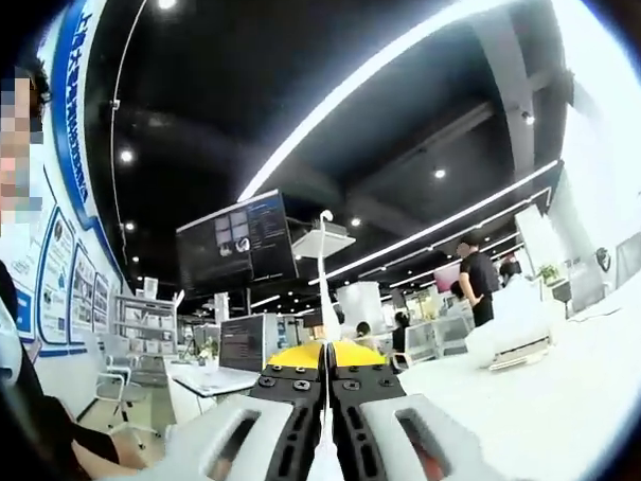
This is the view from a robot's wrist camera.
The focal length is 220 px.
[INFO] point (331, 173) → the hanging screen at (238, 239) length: 2.2 metres.
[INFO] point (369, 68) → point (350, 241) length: 2.8 metres.
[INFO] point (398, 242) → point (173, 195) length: 4.3 metres.
